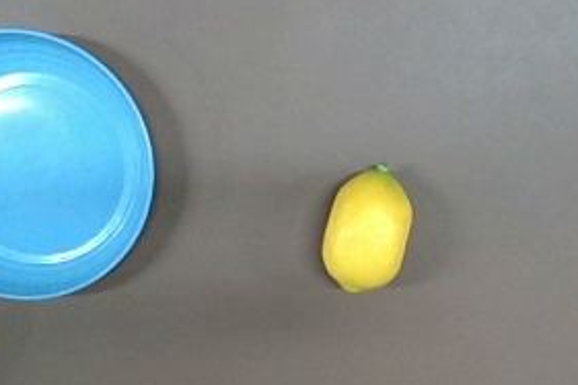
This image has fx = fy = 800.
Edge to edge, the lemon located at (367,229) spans 6 cm.
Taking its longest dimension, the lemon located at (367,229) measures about 9 cm.
